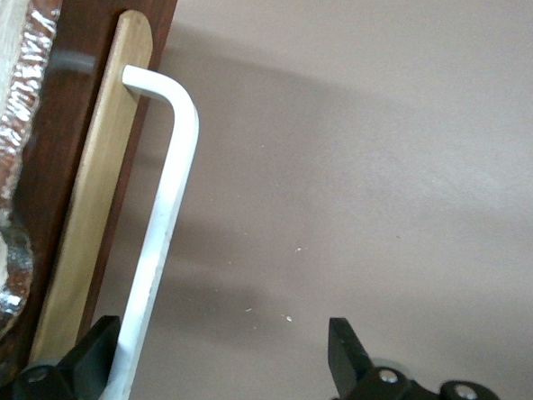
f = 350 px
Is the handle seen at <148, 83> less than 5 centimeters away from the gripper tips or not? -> No
